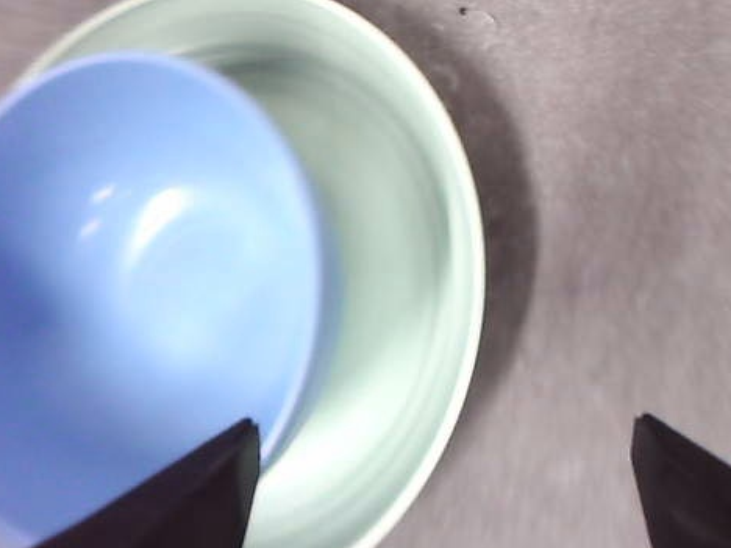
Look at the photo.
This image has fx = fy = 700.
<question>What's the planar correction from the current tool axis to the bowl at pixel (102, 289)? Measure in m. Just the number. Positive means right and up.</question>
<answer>-0.123, -0.026</answer>
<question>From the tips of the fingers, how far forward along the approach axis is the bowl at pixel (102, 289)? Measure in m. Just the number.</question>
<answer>0.130</answer>
